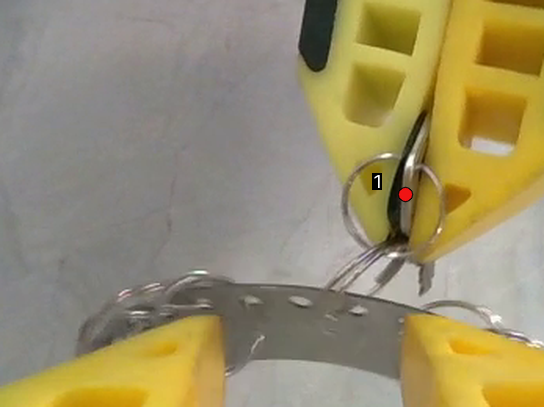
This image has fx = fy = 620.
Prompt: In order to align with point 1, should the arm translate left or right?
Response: right

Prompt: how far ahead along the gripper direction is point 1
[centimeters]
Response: 2.1 centimeters

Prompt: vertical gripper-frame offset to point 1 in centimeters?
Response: up 1.4 centimeters

